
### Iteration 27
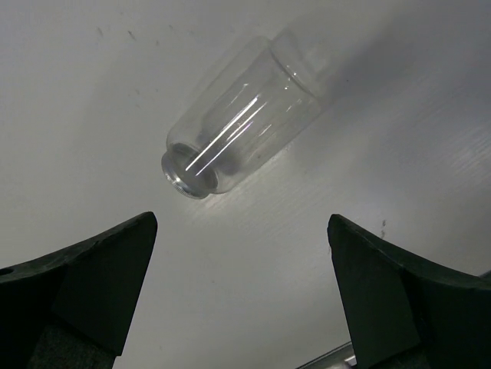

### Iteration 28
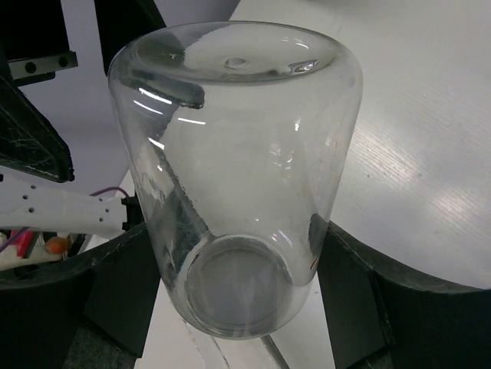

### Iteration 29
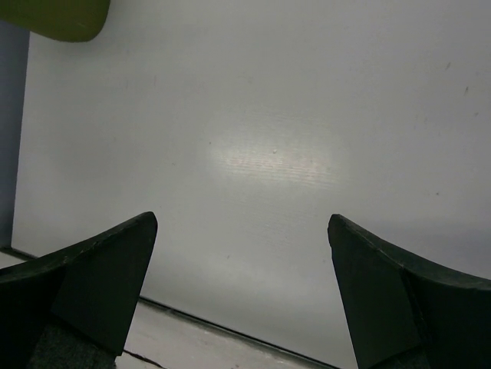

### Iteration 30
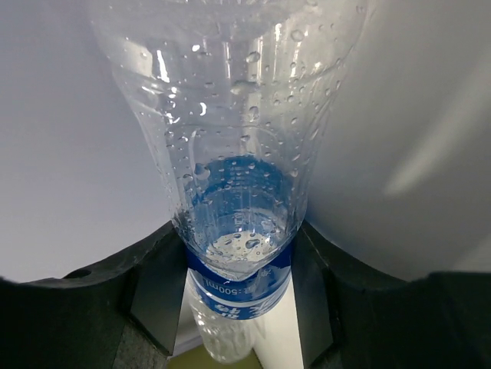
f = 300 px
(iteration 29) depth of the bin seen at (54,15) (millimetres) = 499
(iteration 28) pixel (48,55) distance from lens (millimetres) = 178
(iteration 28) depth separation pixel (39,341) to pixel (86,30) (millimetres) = 534
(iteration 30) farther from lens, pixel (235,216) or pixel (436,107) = pixel (235,216)
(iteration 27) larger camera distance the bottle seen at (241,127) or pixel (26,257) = pixel (26,257)
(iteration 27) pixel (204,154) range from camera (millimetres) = 292
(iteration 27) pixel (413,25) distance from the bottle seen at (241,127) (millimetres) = 153
